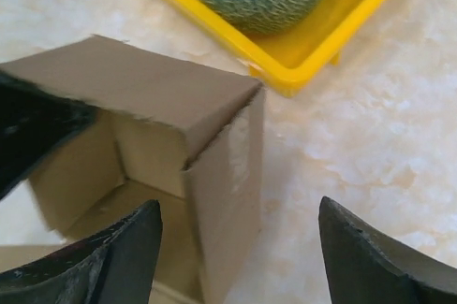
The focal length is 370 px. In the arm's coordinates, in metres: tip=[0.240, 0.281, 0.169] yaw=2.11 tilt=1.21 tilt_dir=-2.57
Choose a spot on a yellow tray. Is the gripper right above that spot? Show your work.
Yellow tray: pixel (288, 58)
Going straight down, the gripper lands at: (250, 227)
Gap right in the picture ≈ 0.029 m
Gap up in the picture ≈ 0.166 m
Picture right, in the arm's axes = (cos(yaw), sin(yaw)) = (cos(2.11), sin(2.11)) = (-0.513, 0.858)
Picture up, in the arm's axes = (-sin(yaw), cos(yaw)) = (-0.858, -0.513)
Move = gap right × picture right + gap up × picture up = 0.029 × (-0.513, 0.858) + 0.166 × (-0.858, -0.513) = (-0.157, -0.060) m
Goal = tip + move = (0.240, 0.281) + (-0.157, -0.060) = (0.083, 0.221) m
Length of the move = √((-0.157)² + (-0.060)²) = 0.168 m
Lined up (within 0.02 m)? 0.168 ≥ 0.02, so no
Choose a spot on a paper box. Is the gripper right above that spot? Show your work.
Paper box: pixel (136, 154)
Going straight down, the gripper lands at: (250, 227)
Gap right in the picture ≈ -0.072 m
Gap up in the picture ≈ 0.047 m
Picture right, in the arm's axes = (cos(yaw), sin(yaw)) = (cos(2.11), sin(2.11)) = (-0.513, 0.858)
Picture up, in the arm's axes = (-sin(yaw), cos(yaw)) = (-0.858, -0.513)
Move = gap right × picture right + gap up × picture up = -0.072 × (-0.513, 0.858) + 0.047 × (-0.858, -0.513) = (-0.003, -0.086) m
Goal = tip + move = (0.240, 0.281) + (-0.003, -0.086) = (0.237, 0.195) m
Length of the move = √((-0.003)² + (-0.086)²) = 0.086 m
Lined up (within 0.02 m)? 0.086 ≥ 0.02, so no
